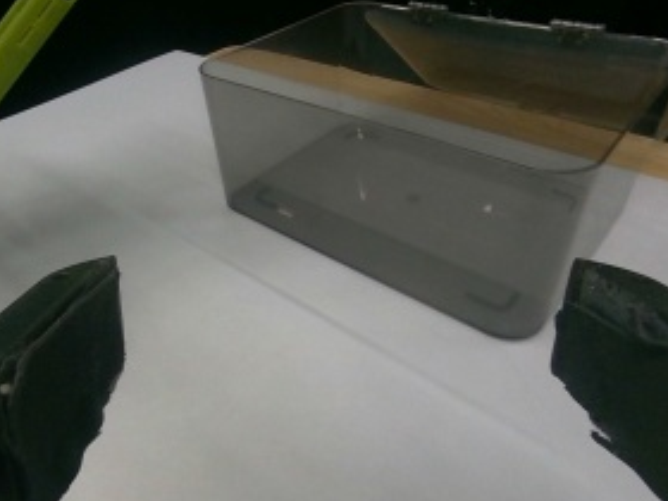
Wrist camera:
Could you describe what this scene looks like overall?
A see-through, smoky grey plastic container with a hinged lid standing open rests on a white surface, with a strip of light wood behind it. Two dark gripper fingers with ragged edges reach in from the left and right. Part of something yellow-green shows in the top left corner, and the background is dark.

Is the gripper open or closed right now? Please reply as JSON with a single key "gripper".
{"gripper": "open"}

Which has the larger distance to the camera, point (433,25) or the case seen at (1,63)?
Point (433,25), I'd say.

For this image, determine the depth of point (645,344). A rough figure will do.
Around 8cm.

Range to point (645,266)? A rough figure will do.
Around 31cm.

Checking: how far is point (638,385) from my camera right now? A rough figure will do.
I'd say 8cm.

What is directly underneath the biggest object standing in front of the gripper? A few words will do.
A white surface

